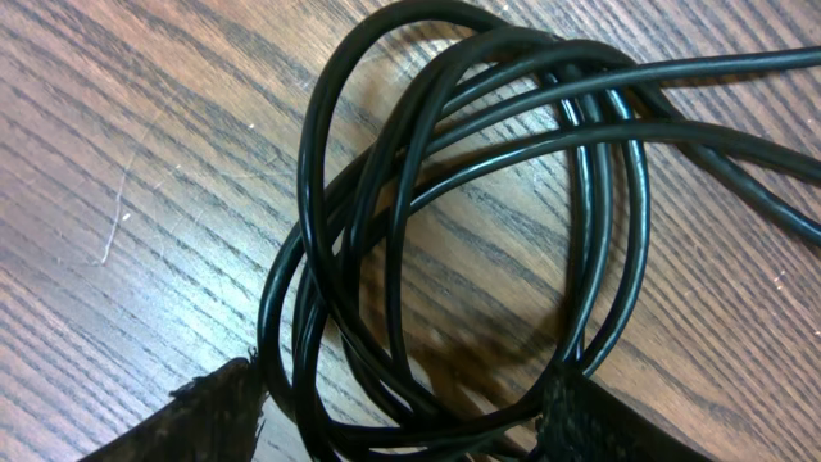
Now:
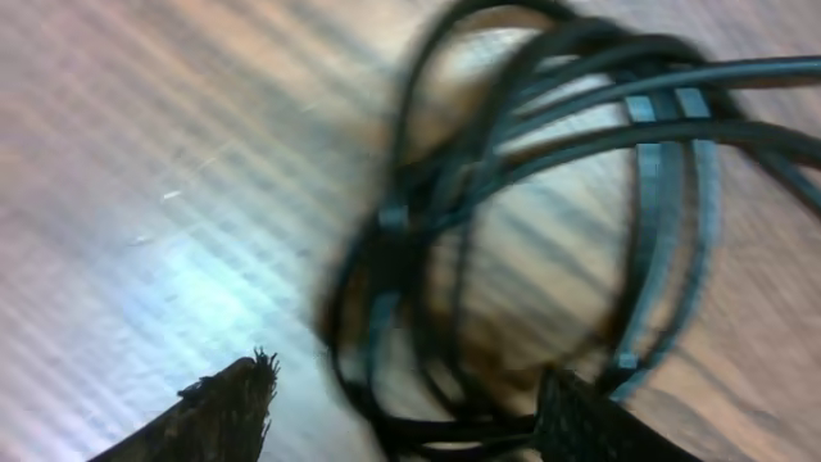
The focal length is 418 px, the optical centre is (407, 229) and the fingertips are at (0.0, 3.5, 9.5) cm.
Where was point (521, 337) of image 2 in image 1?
[472, 341]
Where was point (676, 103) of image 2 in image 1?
[607, 103]
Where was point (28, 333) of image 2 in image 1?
[5, 351]
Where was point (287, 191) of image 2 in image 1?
[240, 207]
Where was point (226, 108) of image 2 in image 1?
[173, 131]
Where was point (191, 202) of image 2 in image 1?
[149, 221]
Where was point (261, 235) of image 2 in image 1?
[218, 250]
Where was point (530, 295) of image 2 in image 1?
[478, 301]
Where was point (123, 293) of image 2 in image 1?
[86, 312]
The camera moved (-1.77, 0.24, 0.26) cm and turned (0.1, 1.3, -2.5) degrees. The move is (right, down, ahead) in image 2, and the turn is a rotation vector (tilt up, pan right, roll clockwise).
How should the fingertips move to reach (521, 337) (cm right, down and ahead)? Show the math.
Same point in image 1: (472, 341)
Lens distortion: small
Without the rotation = (472, 341) rotated by (-0.1, -1.3, 2.5) degrees = (457, 344)
Disparity in x = 457 − 521 = -64 px
Pixels from centre = 457 − 407 = 50 px
Depth = (focal length × move right − pixels from centre × move ahead) / disparity = (418 × (-1.77) − 50 × 0.26) / (-64) = (-739.86 − 13) / (-64) = -752.86 / (-64) = 11.8 cm
Right of the camera = (x − centre x) × depth / focal length = (521 − 407) × 11.8 / 418 = 3.2 cm
Down from the camera = (y − centre y) × depth / focal length = (337 − 229) × 11.8 / 418 = 3.0 cm
Offset = (right, down, depth) − fingertips = (3.2, 3.0, 11.8) − (0.0, 3.5, 9.5) = (3.2, -0.5, 2.3) cm
Would closing now pinch that exact spot? no
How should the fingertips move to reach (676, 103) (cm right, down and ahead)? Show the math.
Same point in image 1: (607, 103)
Lens distortion: small
Without the rotation = (607, 103) rotated by (-0.1, -1.3, 2.5) degrees = (601, 114)
Disparity in x = 601 − 676 = -75 px
Pixels from centre = 601 − 407 = 194 px
Depth = (focal length × move right − pixels from centre × move ahead) / disparity = (418 × (-1.77) − 194 × 0.26) / (-75) = (-739.86 − 50.44) / (-75) = -790.3 / (-75) = 10.5 cm
Right of the camera = (x − centre x) × depth / focal length = (676 − 407) × 10.5 / 418 = 6.8 cm
Down from the camera = (y − centre y) × depth / focal length = (103 − 229) × 10.5 / 418 = -3.2 cm
Offset = (right, down, depth) − fingertips = (6.8, -3.2, 10.5) − (0.0, 3.5, 9.5) = (6.8, -6.7, 1.0) cm
Would closing now pinch that exact spot? no
